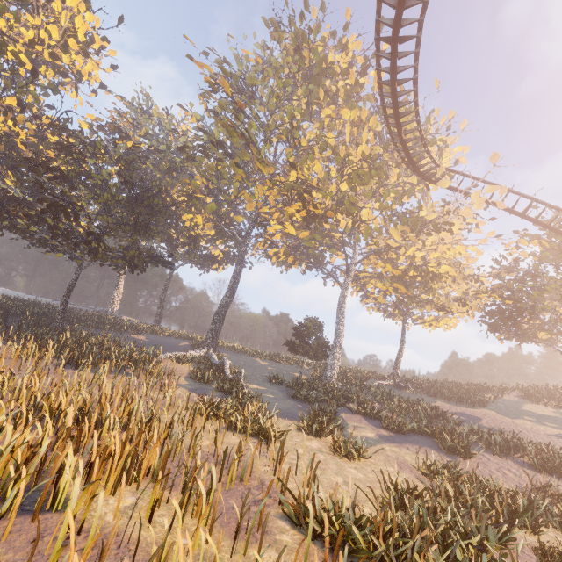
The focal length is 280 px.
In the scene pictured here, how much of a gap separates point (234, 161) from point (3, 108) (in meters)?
19.8

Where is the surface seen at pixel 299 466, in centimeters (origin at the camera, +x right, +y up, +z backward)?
(69, -678, -1026)

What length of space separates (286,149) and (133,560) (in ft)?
93.9

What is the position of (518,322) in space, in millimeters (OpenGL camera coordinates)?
(21489, -3774, -25422)

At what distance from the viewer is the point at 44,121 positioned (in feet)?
90.3

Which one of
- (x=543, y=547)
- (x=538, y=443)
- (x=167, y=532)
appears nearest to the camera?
(x=167, y=532)

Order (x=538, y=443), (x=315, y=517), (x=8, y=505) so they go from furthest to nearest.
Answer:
(x=538, y=443) → (x=315, y=517) → (x=8, y=505)

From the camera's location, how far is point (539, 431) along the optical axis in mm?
23094

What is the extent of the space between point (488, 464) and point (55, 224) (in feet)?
106

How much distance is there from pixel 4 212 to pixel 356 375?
36839 millimetres

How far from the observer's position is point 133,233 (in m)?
27.2

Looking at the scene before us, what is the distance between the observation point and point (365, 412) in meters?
20.3

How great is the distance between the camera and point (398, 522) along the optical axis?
7.80 metres

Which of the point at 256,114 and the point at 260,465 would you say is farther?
the point at 256,114

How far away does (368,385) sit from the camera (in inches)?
1151

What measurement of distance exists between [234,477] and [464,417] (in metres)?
24.9

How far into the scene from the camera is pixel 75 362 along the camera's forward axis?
59.7 feet

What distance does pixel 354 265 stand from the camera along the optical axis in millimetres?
32344

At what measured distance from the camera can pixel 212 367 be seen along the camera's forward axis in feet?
83.2

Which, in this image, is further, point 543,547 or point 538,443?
point 538,443

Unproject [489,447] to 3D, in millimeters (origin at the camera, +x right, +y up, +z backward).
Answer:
(12582, -10039, -16953)

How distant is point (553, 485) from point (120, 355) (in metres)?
26.6

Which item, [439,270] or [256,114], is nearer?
[256,114]
